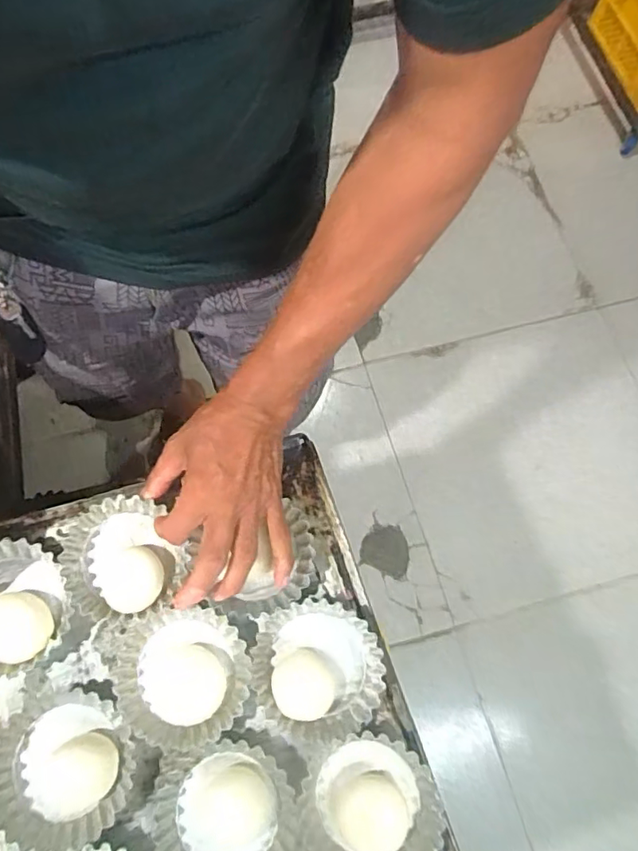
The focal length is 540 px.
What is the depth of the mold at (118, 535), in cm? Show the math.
Endpoints: (64, 581), (184, 550)
True span ≈ 10.2 cm
Span in pixels = sqrt((184 - 64)^2 + (581 - 550)^2) = 124 px
Depth = focal length * true span / span in pixels = 540 * 10.2 / 124 = 44.4 cm
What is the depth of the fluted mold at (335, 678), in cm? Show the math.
Endpoints: (314, 597), (313, 745)
True span ≈ 11.7 cm
Span in pixels = sqrt((314 - 313)^2 + (745 - 597)^2) = 148 px
Depth = focal length * true span / span in pixels = 540 * 11.7 / 148 = 42.7 cm
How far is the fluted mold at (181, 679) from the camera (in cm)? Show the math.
Endpoints: (181, 610), (181, 750)
True span ≈ 11.1 cm
Span in pixels = 750 - 610 = 140 px
Depth = focal length * true span / span in pixels = 540 * 11.1 / 140 = 42.8 cm
